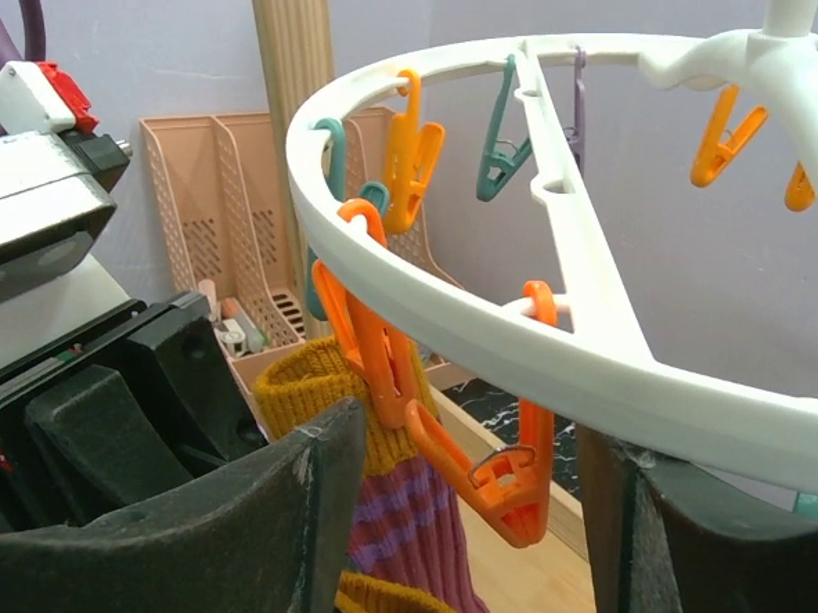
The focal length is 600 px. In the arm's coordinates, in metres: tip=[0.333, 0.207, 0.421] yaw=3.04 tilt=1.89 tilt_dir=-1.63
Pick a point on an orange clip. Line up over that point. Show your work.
Orange clip: pixel (500, 485)
Going straight down, the gripper lands at: (443, 602)
Error right in the picture ~ 0.009 m
Error up in the picture ~ -0.013 m, ignoring height (the point only appears above the landing spot because of the viewpoint)
Picture right, in the arm's axes = (cos(yaw), sin(yaw)) = (cos(3.04), sin(3.04)) = (-0.995, 0.101)
Picture up, in the arm's axes = (-sin(yaw), cos(yaw)) = (-0.101, -0.995)
Move = error right * picture right + error up * picture up = 0.009 * (-0.995, 0.101) + (-0.013) * (-0.101, -0.995) = (-0.008, 0.014) m
Target = tip + move = (0.333, 0.207) + (-0.008, 0.014) = (0.325, 0.221) m
Length of the move = sqrt((-0.008)**2 + 0.014**2) = 0.016 m
Lined up before moving (within 0.02 m)? 0.016 < 0.02, so yes
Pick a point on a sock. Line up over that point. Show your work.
Sock: pixel (406, 550)
Going straight down, the gripper lands at: (443, 602)
Error right in the picture ~ -0.015 m
Error up in the picture ~ 0.028 m
Picture right, in the arm's axes = (cos(yaw), sin(yaw)) = (cos(3.04), sin(3.04)) = (-0.995, 0.101)
Picture up, in the arm's axes = (-sin(yaw), cos(yaw)) = (-0.101, -0.995)
Move = error right * picture right + error up * picture up = -0.015 * (-0.995, 0.101) + 0.028 * (-0.101, -0.995) = (0.012, -0.029) m
Target = tip + move = (0.333, 0.207) + (0.012, -0.029) = (0.345, 0.178) m
Length of the move = sqrt(0.012**2 + (-0.029)**2) = 0.031 m
Lined up before moving (within 0.02 m)? 0.031 >= 0.02, so no
